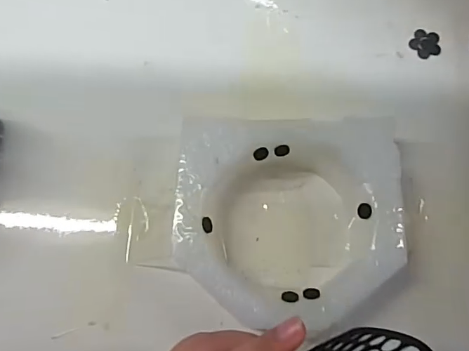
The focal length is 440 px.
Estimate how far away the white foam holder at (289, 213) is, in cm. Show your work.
Edge pixels: (172, 226), (404, 226)
Physical size ≈ 15.6 cm
Size in the image = 404 − 172 = 232 px
Distance from the camera = focal length × physical size / size in the image = 440 × 15.6 / 232 = 29.6 cm
